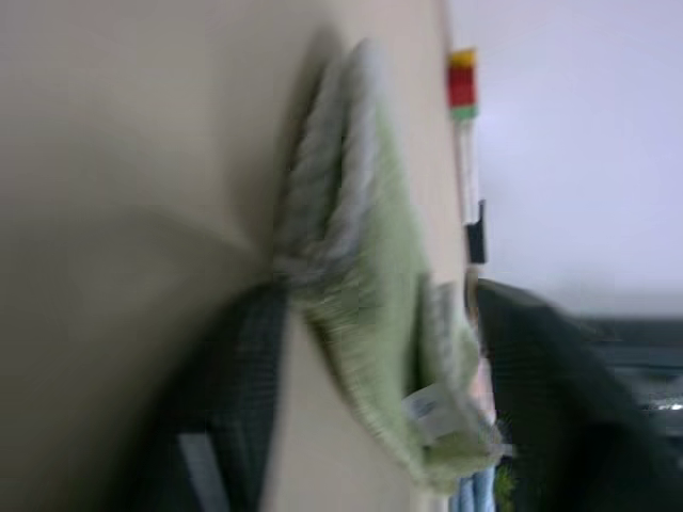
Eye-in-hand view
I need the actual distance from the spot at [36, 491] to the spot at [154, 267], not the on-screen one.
about 3.4 centimetres
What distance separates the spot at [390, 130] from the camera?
about 14.4 centimetres
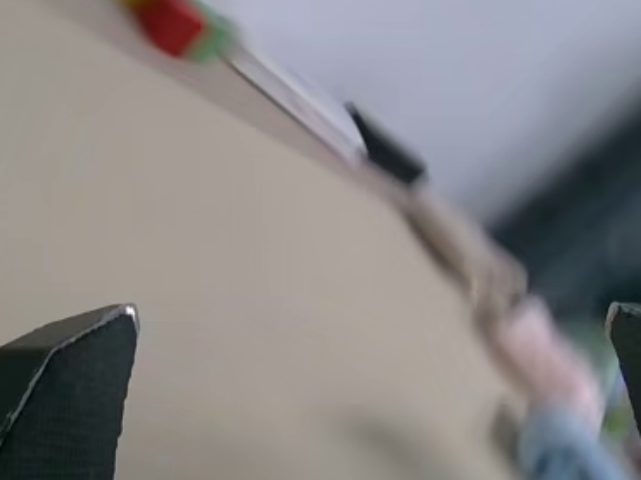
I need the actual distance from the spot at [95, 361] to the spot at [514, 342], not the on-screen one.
about 64.4 centimetres
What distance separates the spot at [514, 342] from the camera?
about 68.3 centimetres
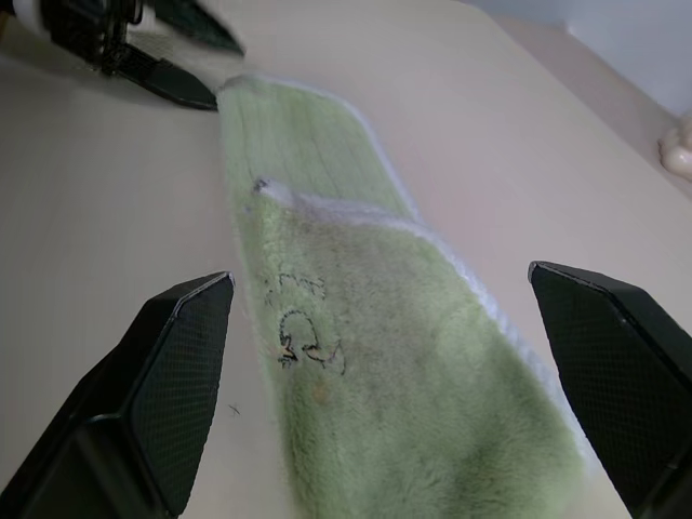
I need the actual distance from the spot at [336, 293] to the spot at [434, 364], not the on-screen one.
about 5.3 centimetres
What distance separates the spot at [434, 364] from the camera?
about 18.7 centimetres
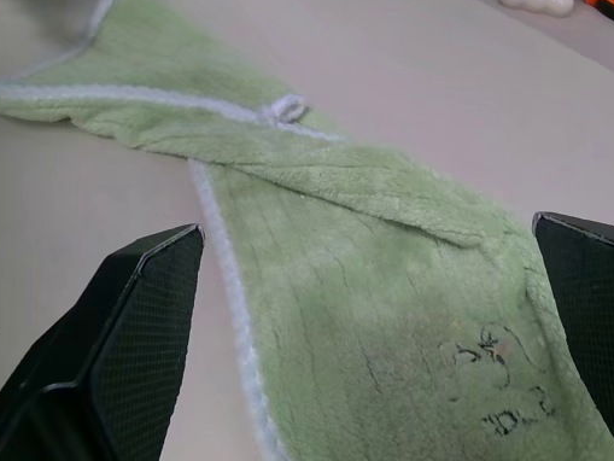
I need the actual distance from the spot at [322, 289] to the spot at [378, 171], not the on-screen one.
about 9.2 centimetres
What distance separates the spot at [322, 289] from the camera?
about 22.4 centimetres
